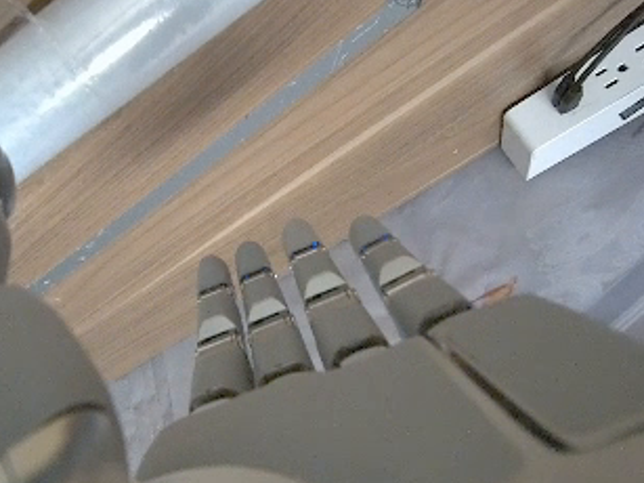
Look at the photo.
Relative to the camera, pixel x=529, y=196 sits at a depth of 521mm.
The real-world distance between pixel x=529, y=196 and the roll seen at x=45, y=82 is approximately 469mm.
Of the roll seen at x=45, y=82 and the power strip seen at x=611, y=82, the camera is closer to the roll.
